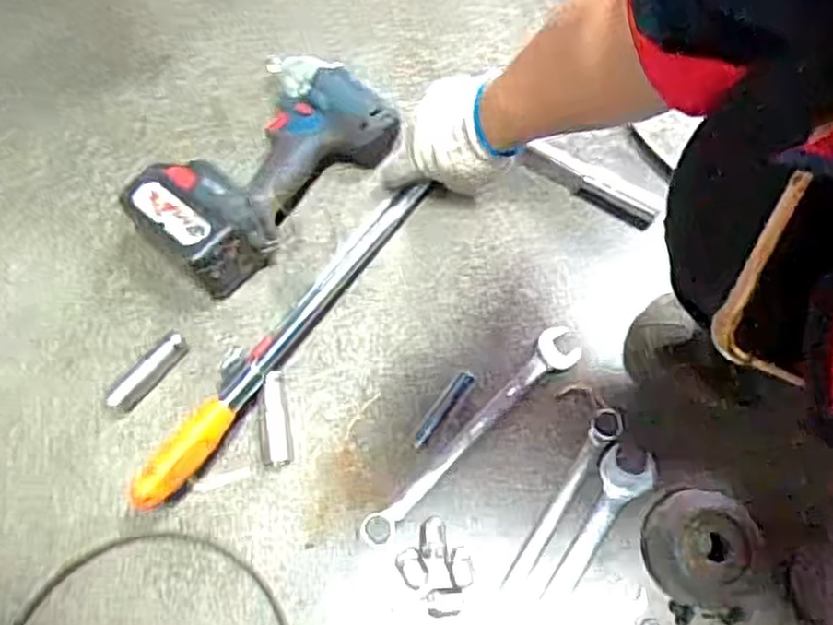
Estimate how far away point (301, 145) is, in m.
0.642
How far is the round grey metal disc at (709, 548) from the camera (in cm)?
57.2
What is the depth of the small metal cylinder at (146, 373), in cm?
64.4
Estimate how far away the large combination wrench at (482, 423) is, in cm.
62.1
